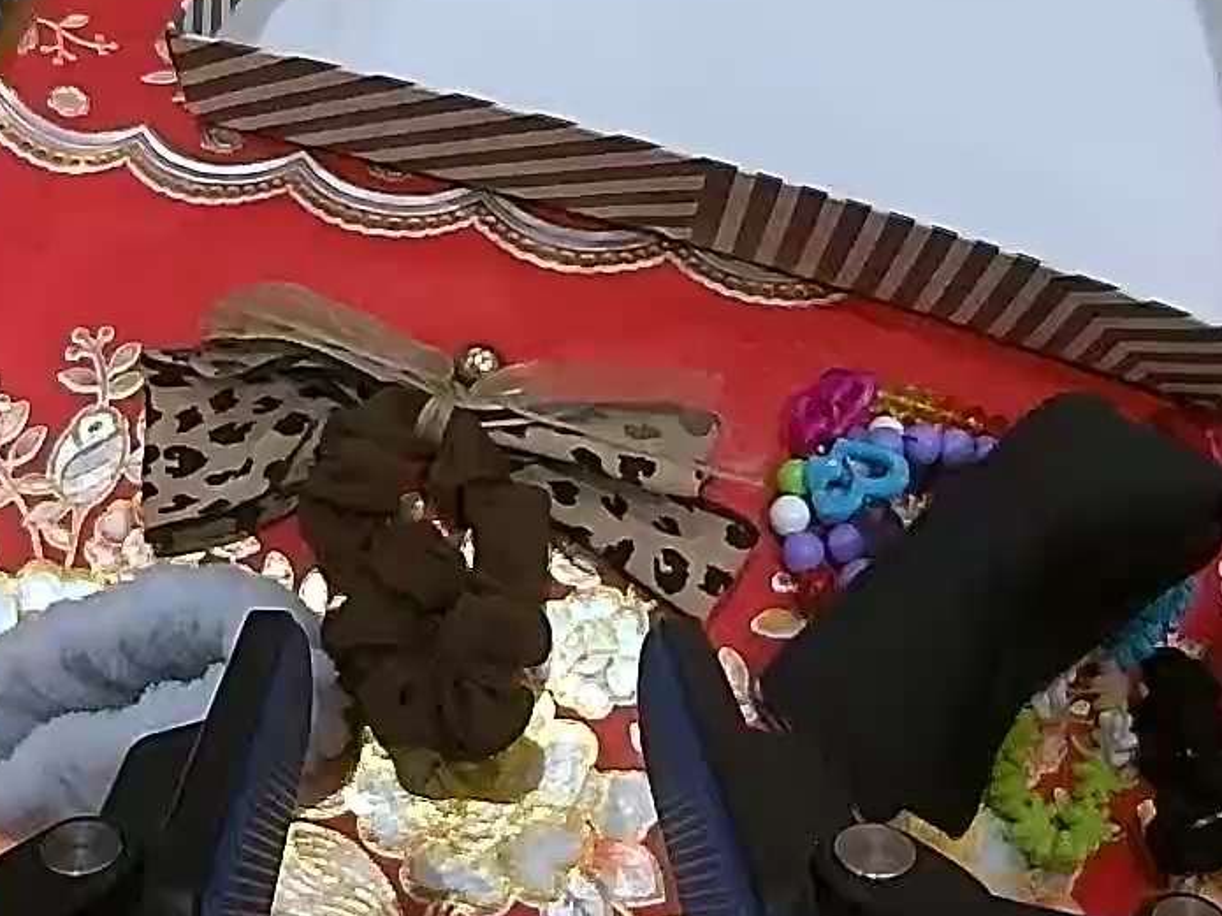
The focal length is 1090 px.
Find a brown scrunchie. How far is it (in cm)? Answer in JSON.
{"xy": [428, 635], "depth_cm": 20.4}
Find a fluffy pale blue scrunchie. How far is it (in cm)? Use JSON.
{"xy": [46, 705], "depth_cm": 19.1}
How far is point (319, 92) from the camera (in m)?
0.271
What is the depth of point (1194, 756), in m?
0.195
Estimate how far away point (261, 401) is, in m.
0.255
